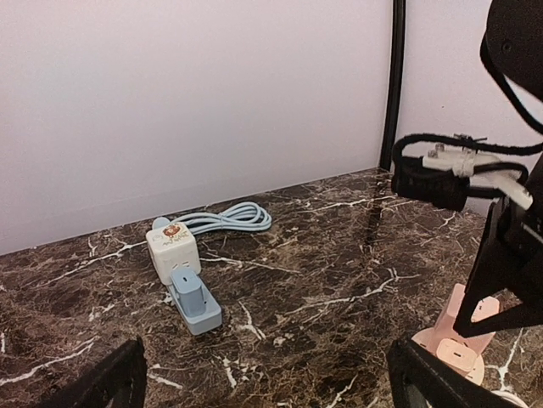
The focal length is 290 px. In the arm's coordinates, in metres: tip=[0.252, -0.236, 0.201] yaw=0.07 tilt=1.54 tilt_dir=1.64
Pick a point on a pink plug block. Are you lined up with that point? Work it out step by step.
Pink plug block: pixel (489, 306)
Spot straight below the gripper: below the image
Gap right in the image ~ 0.235 m
Gap up in the image ~ 0.102 m
Image right, in the arm's axes = (cos(yaw), sin(yaw)) = (cos(0.07), sin(0.07)) = (0.998, 0.070)
Image up, in the arm's axes = (-sin(yaw), cos(yaw)) = (-0.070, 0.998)
Move = gap right * image right + gap up * image up = 0.235 * (0.998, 0.070) + 0.102 * (-0.070, 0.998) = (0.227, 0.118) m
Target = tip + move = (0.252, -0.236) + (0.227, 0.118) = (0.479, -0.118) m
Distance to move = sqrt(0.227**2 + 0.118**2) = 0.256 m
Lined up (within 0.02 m)? 0.256 >= 0.02, so no
